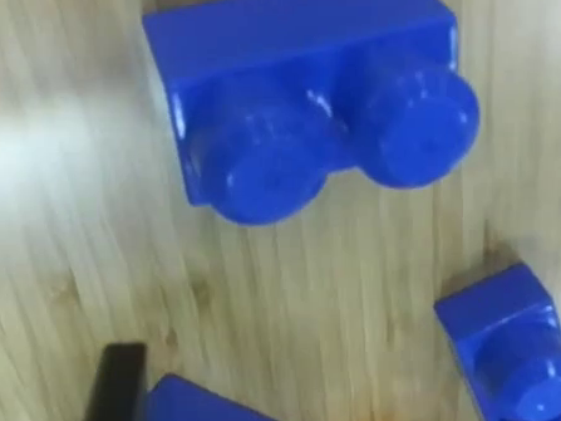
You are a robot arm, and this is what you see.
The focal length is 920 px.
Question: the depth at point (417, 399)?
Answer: 313 mm

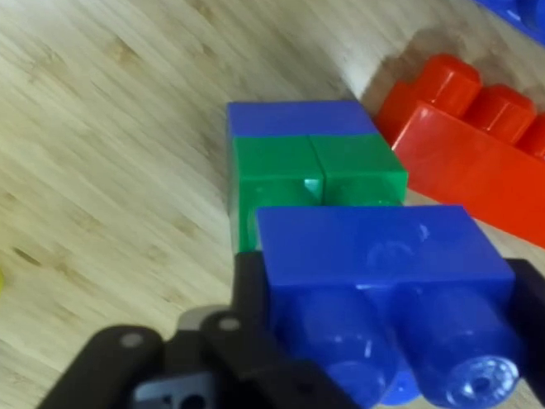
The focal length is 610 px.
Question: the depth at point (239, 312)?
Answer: 126 mm

